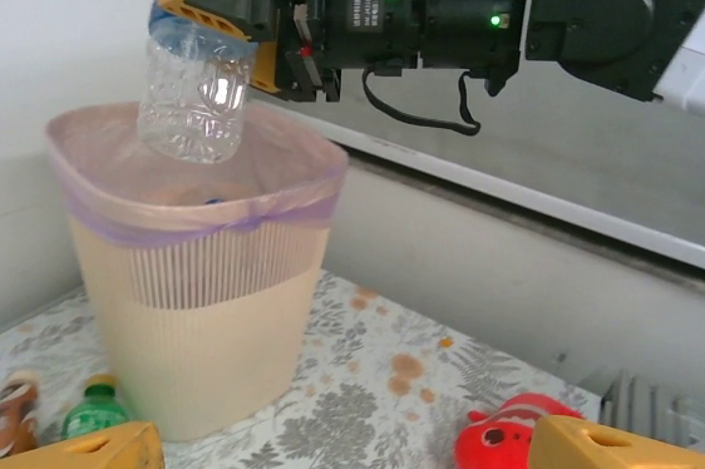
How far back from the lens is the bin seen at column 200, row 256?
39.2cm.
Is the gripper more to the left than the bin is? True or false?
False.
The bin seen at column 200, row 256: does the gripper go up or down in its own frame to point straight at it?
Down.
